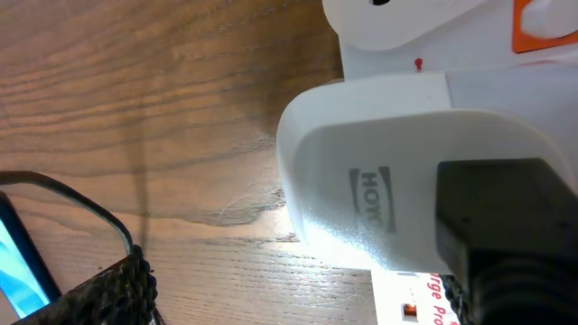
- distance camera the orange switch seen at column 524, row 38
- approximately 2.8 in
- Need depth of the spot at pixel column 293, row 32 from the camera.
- approximately 4.5 in
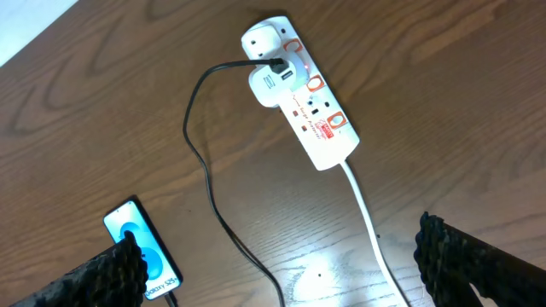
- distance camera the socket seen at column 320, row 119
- approximately 13.7 in
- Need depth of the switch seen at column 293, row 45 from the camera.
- approximately 13.7 in
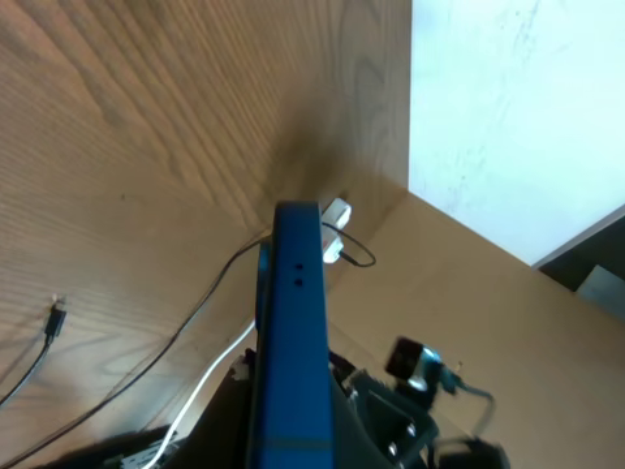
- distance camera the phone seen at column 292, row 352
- approximately 2.8 in
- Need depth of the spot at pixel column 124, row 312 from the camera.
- approximately 17.0 in
